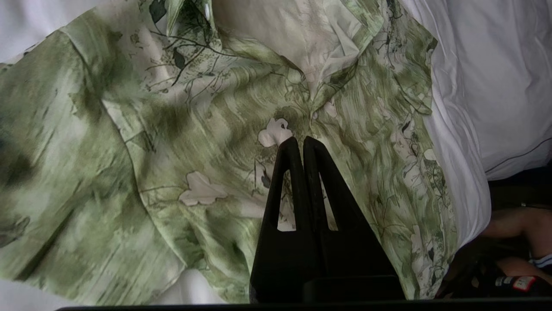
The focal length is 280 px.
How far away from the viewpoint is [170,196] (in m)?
0.219

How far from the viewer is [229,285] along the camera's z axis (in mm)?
243

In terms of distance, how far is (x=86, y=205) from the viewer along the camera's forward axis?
7.70 inches

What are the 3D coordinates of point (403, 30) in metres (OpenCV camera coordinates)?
(0.231, -0.231, 0.488)

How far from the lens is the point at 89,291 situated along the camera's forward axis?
0.183 meters

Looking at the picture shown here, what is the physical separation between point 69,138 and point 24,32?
0.081 m

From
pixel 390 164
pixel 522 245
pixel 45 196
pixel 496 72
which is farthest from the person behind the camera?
pixel 522 245

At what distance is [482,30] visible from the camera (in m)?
1.008

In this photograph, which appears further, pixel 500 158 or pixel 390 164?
pixel 500 158

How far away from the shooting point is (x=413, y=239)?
409 millimetres

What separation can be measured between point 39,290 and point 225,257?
0.126 meters

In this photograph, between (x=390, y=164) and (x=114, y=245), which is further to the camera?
(x=390, y=164)

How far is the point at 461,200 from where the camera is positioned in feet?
1.805

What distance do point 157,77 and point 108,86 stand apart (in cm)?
4.4

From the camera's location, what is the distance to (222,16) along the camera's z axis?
29.5 cm

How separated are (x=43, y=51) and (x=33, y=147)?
0.066 meters

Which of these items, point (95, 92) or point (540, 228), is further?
point (540, 228)

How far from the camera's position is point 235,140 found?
0.922ft

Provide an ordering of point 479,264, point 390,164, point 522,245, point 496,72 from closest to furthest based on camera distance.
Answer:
1. point 390,164
2. point 479,264
3. point 496,72
4. point 522,245

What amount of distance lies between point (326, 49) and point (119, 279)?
0.351 metres

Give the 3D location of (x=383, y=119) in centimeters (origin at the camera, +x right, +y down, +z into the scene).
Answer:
(17.0, -6.4, 42.8)

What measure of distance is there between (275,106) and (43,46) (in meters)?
0.205

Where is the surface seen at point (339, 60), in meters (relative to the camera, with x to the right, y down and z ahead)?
(0.087, -0.133, 0.369)
